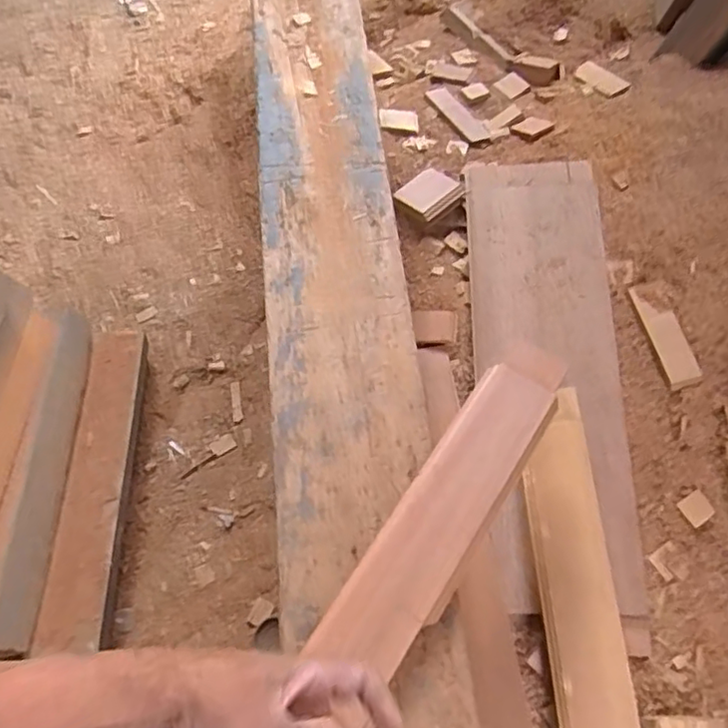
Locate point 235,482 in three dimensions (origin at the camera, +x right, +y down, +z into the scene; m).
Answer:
(-0.282, 0.260, 1.391)

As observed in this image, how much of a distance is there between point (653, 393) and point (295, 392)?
511 mm

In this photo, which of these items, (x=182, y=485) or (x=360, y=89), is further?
(x=182, y=485)

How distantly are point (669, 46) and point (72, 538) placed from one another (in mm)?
1453

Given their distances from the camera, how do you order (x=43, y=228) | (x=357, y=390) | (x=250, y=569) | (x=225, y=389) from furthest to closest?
(x=43, y=228)
(x=225, y=389)
(x=250, y=569)
(x=357, y=390)

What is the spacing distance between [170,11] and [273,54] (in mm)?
1681

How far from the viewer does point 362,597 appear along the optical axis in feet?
1.953

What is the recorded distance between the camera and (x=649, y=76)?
3.898 ft

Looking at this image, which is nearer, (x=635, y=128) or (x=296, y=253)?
(x=296, y=253)

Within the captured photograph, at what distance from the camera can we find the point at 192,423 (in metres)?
1.456

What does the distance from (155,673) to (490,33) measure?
1394 mm

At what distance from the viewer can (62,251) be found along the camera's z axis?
169.5 centimetres

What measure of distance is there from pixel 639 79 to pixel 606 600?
0.968 metres

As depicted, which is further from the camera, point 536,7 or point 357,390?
point 536,7

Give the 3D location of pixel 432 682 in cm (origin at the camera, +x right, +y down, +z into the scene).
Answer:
(6.4, 29.8, 59.2)

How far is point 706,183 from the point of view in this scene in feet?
3.107

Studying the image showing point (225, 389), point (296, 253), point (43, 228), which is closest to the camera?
point (296, 253)

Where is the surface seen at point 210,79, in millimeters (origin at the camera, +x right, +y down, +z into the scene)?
(-479, -891, 1979)

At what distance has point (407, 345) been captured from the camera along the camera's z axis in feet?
2.530

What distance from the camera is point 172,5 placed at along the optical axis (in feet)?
7.850

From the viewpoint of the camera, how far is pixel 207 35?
2269 mm

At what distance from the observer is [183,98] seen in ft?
6.678

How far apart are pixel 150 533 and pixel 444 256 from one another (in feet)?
2.724
